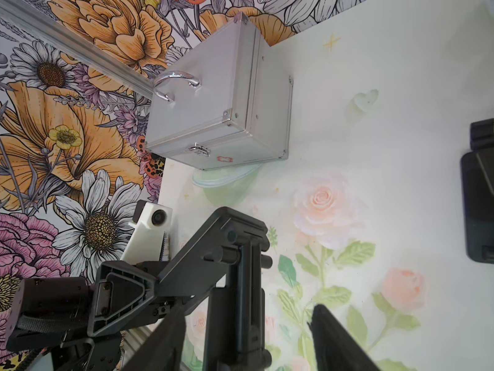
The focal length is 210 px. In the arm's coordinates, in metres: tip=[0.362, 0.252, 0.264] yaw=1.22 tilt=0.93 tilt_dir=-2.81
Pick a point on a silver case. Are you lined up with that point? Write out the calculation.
Silver case: at (223, 125)
Where the gripper would land, going straight down: (369, 266)
Gap right in the image ≈ -0.137 m
Gap up in the image ≈ 0.180 m
Image right, in the arm's axes = (cos(yaw), sin(yaw)) = (cos(1.22), sin(1.22)) = (0.344, 0.939)
Image up, in the arm's axes = (-sin(yaw), cos(yaw)) = (-0.939, 0.344)
Move = gap right · image right + gap up · image up = -0.137 · (0.344, 0.939) + 0.180 · (-0.939, 0.344) = (-0.216, -0.067) m
Target = tip + move = (0.362, 0.252) + (-0.216, -0.067) = (0.146, 0.185) m
Length of the move = √((-0.216)² + (-0.067)²) = 0.226 m
Lined up (within 0.02 m)? 0.226 ≥ 0.02, so no
